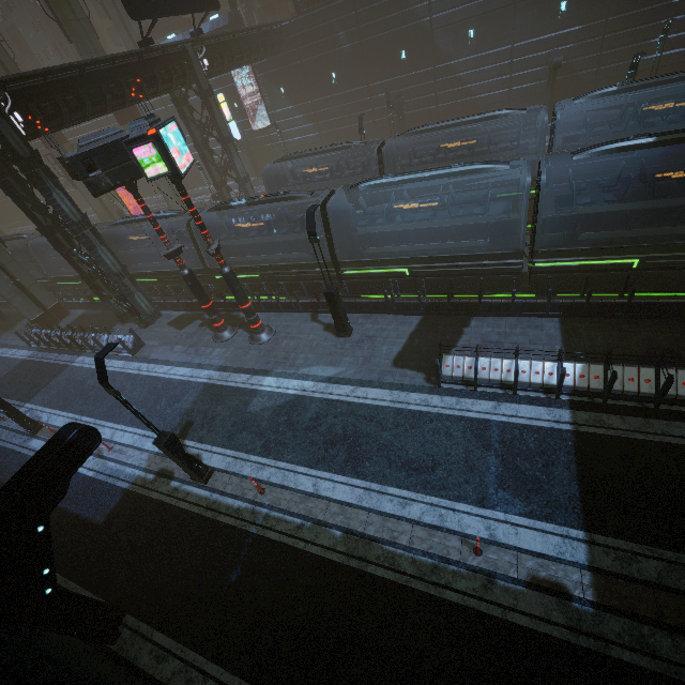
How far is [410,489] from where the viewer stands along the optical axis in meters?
9.86

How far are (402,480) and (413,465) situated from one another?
0.57m

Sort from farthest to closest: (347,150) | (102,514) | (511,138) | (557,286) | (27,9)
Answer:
1. (27,9)
2. (347,150)
3. (511,138)
4. (557,286)
5. (102,514)

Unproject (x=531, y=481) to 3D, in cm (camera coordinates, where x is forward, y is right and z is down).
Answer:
(920, 508, 372)

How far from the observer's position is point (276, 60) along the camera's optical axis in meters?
32.6

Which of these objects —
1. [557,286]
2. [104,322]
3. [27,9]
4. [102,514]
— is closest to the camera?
[102,514]

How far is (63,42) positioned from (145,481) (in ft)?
258

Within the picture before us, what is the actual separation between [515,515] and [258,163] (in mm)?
43535

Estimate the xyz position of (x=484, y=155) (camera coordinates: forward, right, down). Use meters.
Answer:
(17.50, 7.25, -9.54)

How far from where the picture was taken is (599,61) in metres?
25.9

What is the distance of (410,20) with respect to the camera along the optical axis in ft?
90.5

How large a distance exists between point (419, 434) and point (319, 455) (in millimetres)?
3367

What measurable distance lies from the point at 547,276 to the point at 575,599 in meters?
10.9

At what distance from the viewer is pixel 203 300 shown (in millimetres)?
16641

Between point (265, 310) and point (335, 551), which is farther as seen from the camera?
point (265, 310)

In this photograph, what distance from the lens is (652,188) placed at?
11.0 m

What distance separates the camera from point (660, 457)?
882 cm

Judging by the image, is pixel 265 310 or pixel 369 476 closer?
pixel 369 476

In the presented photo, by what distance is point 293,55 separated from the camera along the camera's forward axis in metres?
31.8

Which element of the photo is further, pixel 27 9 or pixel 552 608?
pixel 27 9

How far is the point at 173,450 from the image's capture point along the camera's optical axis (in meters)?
10.5

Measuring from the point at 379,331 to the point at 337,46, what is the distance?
29896mm

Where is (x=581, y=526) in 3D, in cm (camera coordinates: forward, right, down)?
(820, 573, 440)
